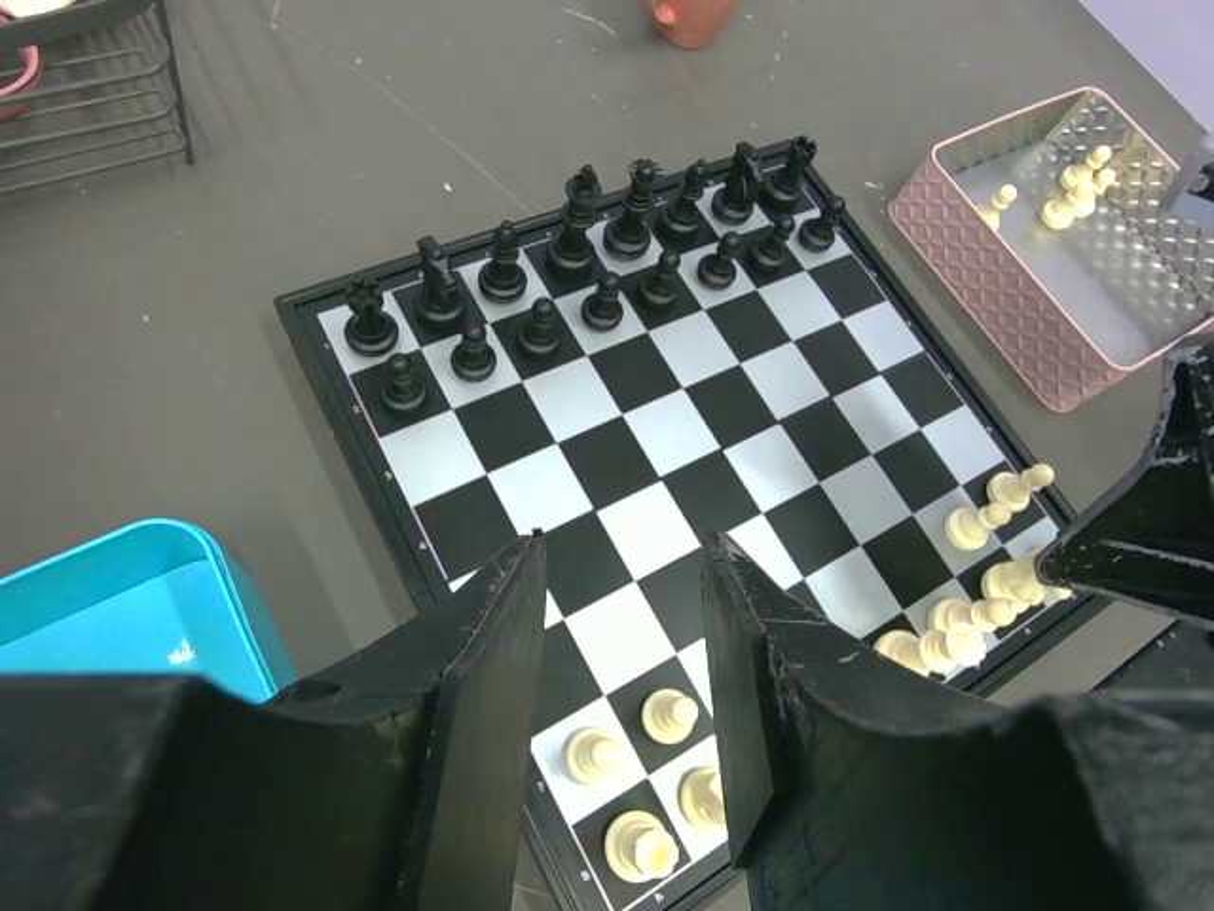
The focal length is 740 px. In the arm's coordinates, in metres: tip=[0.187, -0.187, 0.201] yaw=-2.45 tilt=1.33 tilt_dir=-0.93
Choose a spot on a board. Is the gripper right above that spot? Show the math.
Board: pixel (790, 412)
Where the gripper would land: (536, 691)
Gap right in the picture ≈ 0.118 m
Gap up in the picture ≈ 0.136 m
Picture right, in the arm's axes = (cos(yaw), sin(yaw)) = (cos(-2.45), sin(-2.45)) = (-0.770, -0.638)
Picture up, in the arm's axes = (-sin(yaw), cos(yaw)) = (0.638, -0.770)
Move = gap right × picture right + gap up × picture up = 0.118 × (-0.770, -0.638) + 0.136 × (0.638, -0.770) = (-0.004, -0.180) m
Target = tip + move = (0.187, -0.187) + (-0.004, -0.180) = (0.183, -0.367) m
Length of the move = √((-0.004)² + (-0.180)²) = 0.180 m
Lined up (within 0.02 m)? 0.180 ≥ 0.02, so no
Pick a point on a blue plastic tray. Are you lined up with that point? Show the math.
Blue plastic tray: pixel (148, 598)
Where the gripper would land: (536, 691)
Gap right in the picture ≈ -0.160 m
Gap up in the picture ≈ 0.029 m
Picture right, in the arm's axes = (cos(yaw), sin(yaw)) = (cos(-2.45), sin(-2.45)) = (-0.770, -0.638)
Picture up, in the arm's axes = (-sin(yaw), cos(yaw)) = (0.638, -0.770)
Move = gap right × picture right + gap up × picture up = -0.160 × (-0.770, -0.638) + 0.029 × (0.638, -0.770) = (0.142, 0.080) m
Target = tip + move = (0.187, -0.187) + (0.142, 0.080) = (0.329, -0.107) m
Length of the move = √(0.142² + 0.080²) = 0.163 m
Lined up (within 0.02 m)? 0.163 ≥ 0.02, so no
